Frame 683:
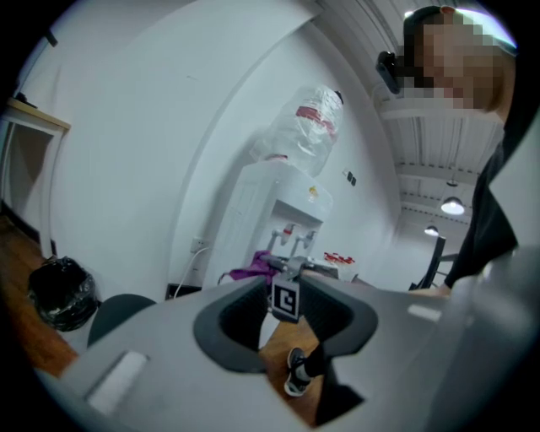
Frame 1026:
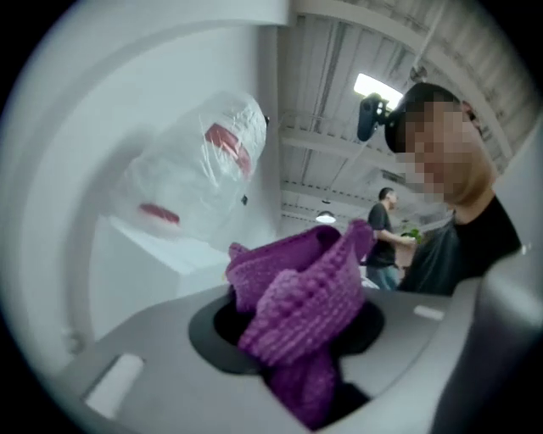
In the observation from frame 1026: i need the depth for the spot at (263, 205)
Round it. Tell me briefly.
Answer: That's 228 cm.
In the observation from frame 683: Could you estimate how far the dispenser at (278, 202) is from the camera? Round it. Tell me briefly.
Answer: Maybe 33 cm.
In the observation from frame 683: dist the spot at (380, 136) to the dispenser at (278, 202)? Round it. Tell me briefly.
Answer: The distance is about 237 cm.
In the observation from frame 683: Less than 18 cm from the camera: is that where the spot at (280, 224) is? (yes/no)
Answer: No
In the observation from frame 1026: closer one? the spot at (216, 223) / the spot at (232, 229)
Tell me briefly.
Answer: It's the spot at (216, 223).
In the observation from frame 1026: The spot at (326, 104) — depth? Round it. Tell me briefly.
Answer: Its depth is about 141 cm.
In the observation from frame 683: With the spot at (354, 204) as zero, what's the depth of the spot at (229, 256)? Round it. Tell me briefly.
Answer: About -101 cm.
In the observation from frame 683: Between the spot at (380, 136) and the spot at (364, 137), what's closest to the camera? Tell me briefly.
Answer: Pretty sure it's the spot at (364, 137).
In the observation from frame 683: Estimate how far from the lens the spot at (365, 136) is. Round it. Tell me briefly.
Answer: Estimated at 127 cm.
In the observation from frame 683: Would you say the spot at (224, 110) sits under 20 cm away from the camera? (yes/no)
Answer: No
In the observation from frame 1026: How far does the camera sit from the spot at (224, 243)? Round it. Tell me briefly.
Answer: Around 112 cm.
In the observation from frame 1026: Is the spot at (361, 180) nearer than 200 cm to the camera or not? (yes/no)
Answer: No
